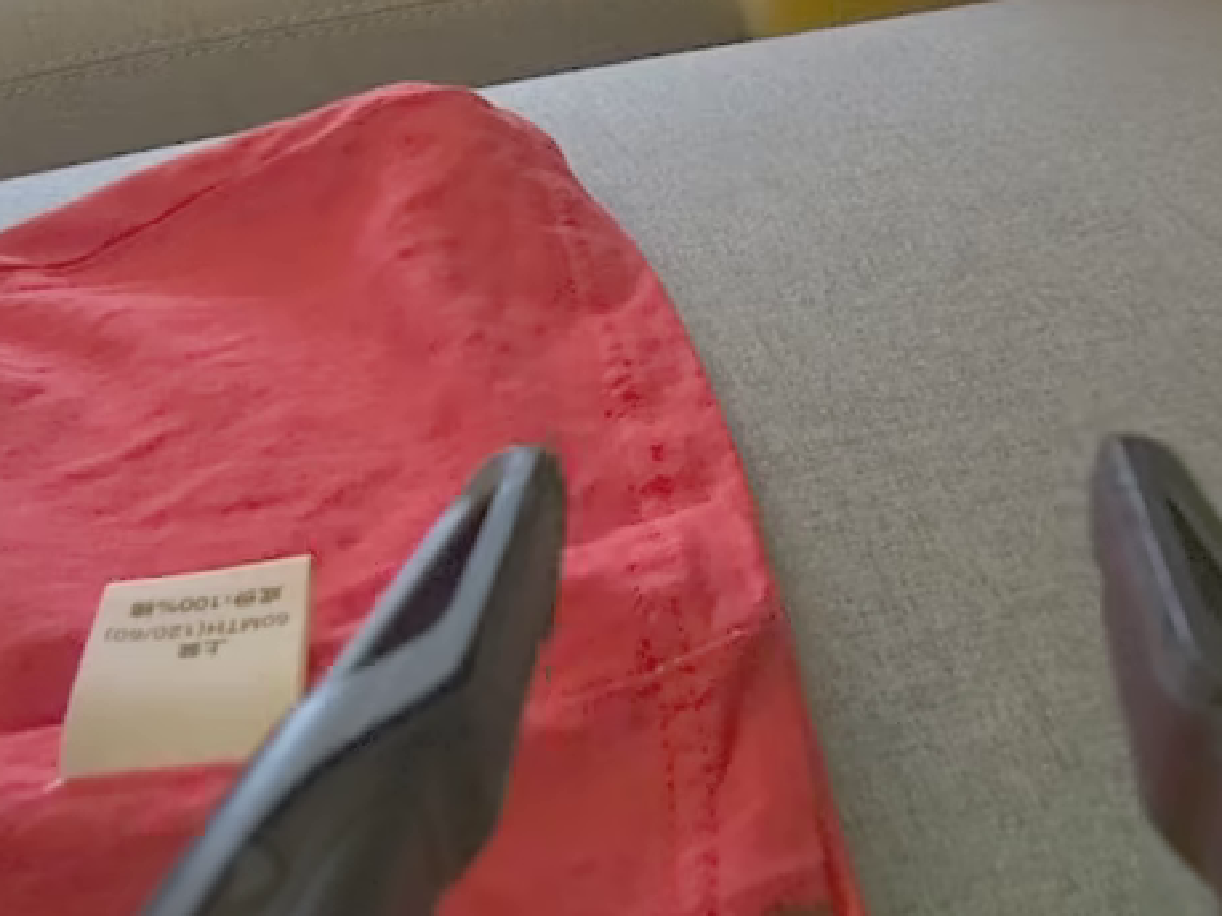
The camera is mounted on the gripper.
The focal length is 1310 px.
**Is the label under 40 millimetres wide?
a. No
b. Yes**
b

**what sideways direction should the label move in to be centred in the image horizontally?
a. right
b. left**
a

